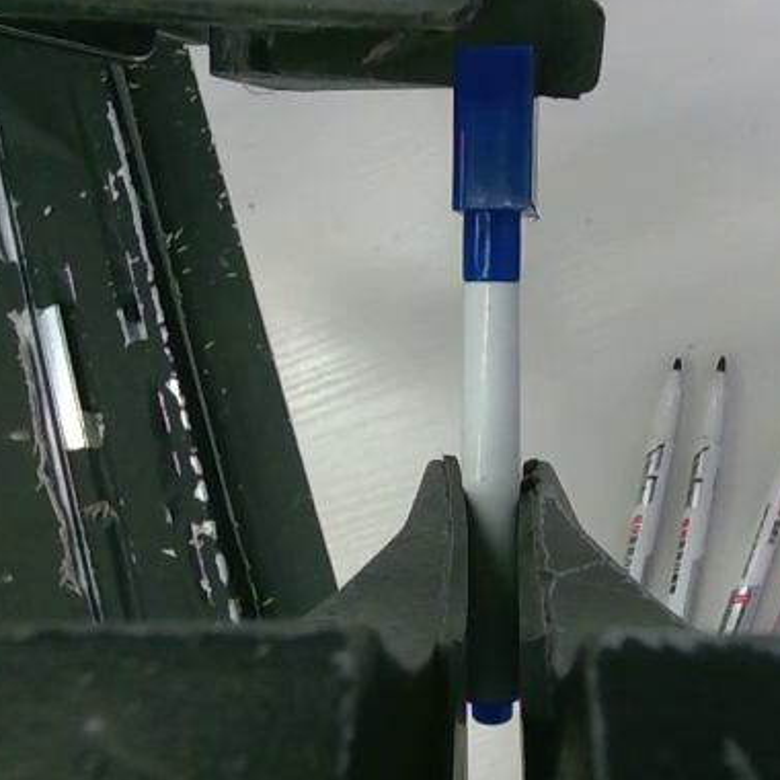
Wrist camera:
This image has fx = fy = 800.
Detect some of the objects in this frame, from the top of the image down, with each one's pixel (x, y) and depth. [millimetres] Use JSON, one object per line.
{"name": "white marker pen", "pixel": [645, 516], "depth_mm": 315}
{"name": "white marker pen", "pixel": [694, 528], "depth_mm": 312}

